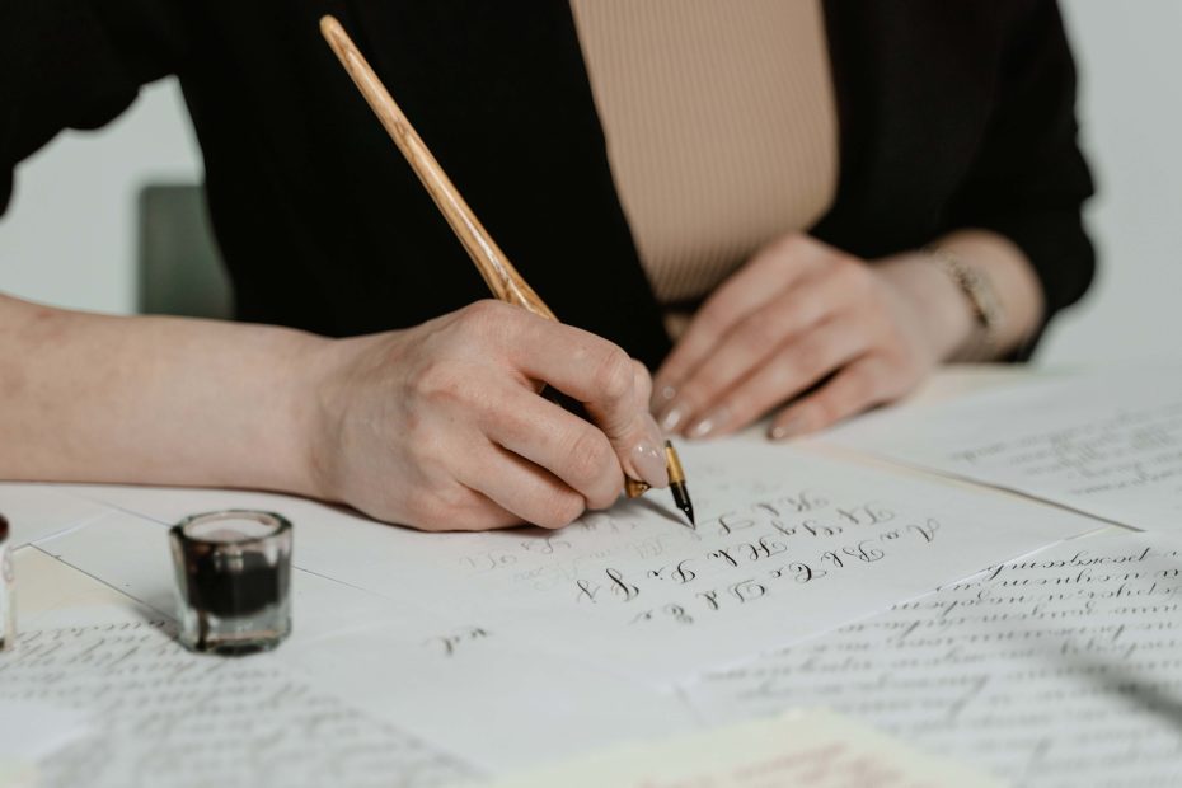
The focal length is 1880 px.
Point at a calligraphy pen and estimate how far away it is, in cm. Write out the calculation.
Location: (465, 219)
Edges: (320, 20), (690, 520)
Apparent size = sqrt((690 - 320)^2 + (520 - 20)^2) = 622 px
Real size: about 18.5 cm
Depth = focal length * real size / apparent size = 1880 * 18.5 / 622 = 55.9 cm
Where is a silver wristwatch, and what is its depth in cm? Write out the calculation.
Location: (975, 299)
Edges: (937, 247), (997, 346)
Apparent size = sqrt((997 - 937)^2 + (346 - 247)^2) = 116 px
Real size: about 5.0 cm
Depth = focal length * real size / apparent size = 1880 * 5.0 / 116 = 81.0 cm
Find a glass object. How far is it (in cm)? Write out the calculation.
Location: (233, 581)
Edges: (231, 510), (235, 655)
Apparent size = sqrt((235 - 231)^2 + (655 - 510)^2) = 145 px
Real size: about 3.6 cm
Depth = focal length * real size / apparent size = 1880 * 3.6 / 145 = 46.7 cm
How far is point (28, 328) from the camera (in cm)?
59.0
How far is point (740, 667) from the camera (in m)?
0.465
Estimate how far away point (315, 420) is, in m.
0.572
